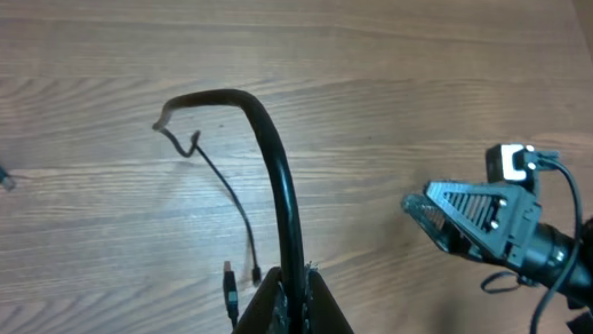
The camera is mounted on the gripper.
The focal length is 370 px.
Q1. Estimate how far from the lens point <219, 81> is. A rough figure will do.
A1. 56 cm.

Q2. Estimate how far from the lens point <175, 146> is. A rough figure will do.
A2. 52 cm.

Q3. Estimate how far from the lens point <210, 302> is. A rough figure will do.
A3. 49 cm.

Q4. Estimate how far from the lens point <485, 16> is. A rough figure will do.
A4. 77 cm.

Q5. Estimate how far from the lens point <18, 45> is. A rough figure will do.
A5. 49 cm.

